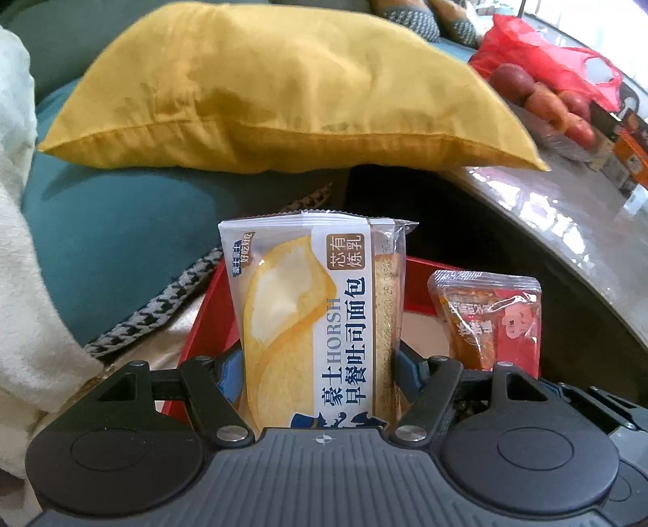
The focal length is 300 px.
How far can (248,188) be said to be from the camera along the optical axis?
0.251 meters

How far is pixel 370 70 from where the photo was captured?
19.8 cm

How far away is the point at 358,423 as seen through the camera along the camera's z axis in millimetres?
124

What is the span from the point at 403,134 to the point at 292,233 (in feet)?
0.364

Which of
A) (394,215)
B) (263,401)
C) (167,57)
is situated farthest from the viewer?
(394,215)

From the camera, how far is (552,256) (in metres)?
0.206

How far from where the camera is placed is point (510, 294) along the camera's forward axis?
0.153 metres

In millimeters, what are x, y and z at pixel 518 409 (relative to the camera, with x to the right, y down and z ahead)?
(51, 36, 61)

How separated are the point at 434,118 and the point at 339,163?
3.04 inches

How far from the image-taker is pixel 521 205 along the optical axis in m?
0.234

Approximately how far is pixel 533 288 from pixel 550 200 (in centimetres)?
17.8

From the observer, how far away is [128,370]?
8.0 cm

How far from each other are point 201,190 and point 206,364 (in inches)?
6.42

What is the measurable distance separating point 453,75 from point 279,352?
229mm

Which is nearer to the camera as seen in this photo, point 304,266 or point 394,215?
point 304,266

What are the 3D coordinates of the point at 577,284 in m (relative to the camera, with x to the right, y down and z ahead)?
(0.228, 0.011, 0.199)

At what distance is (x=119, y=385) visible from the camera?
7.5 cm

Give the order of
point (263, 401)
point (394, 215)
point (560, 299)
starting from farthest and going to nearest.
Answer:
point (394, 215)
point (560, 299)
point (263, 401)

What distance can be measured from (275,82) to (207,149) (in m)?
0.068

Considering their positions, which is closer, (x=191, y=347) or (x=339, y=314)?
(x=339, y=314)

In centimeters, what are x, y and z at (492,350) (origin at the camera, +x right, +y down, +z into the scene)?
(9.2, 4.2, 14.1)

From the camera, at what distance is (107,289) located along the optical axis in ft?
0.598

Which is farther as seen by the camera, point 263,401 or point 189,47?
point 189,47
